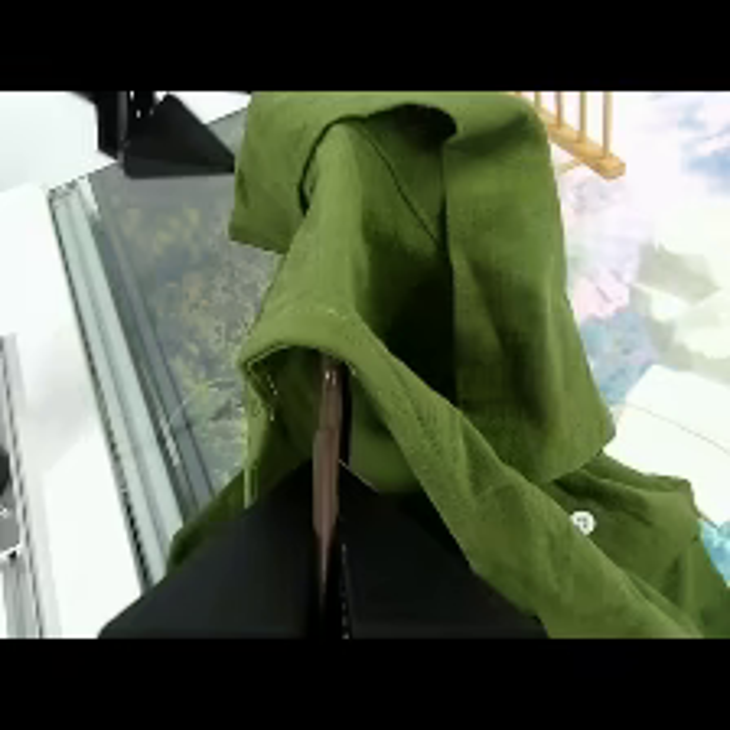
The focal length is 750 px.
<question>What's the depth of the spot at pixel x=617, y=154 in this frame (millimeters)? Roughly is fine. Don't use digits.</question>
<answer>seven hundred seventy-four millimetres</answer>
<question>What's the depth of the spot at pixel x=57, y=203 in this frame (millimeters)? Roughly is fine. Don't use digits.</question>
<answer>one thousand thirty millimetres</answer>
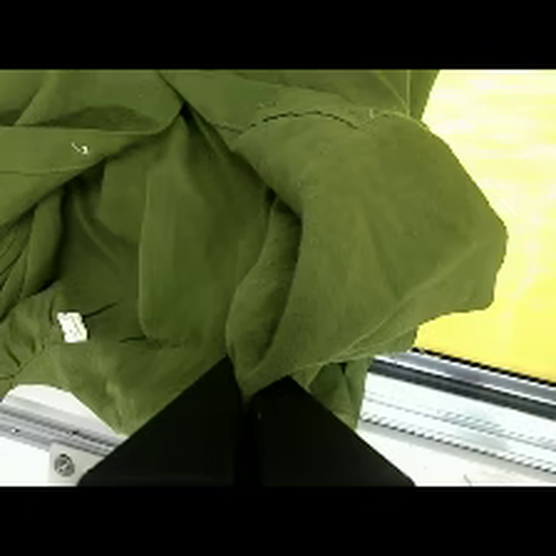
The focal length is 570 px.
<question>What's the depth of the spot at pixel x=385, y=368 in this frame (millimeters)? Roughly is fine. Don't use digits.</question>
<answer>four hundred twenty-seven millimetres</answer>
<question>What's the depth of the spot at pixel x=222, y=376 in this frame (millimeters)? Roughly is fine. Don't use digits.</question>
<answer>one hundred forty millimetres</answer>
